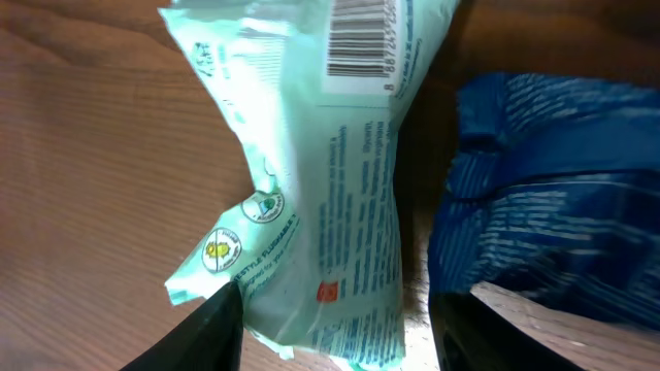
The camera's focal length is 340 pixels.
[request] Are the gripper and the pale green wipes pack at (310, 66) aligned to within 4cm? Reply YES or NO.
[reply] NO.
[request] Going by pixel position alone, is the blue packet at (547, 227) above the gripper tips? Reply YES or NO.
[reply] YES.
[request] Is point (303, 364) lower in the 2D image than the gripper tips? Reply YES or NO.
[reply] YES.
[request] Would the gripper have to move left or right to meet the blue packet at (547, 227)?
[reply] I'd say right.
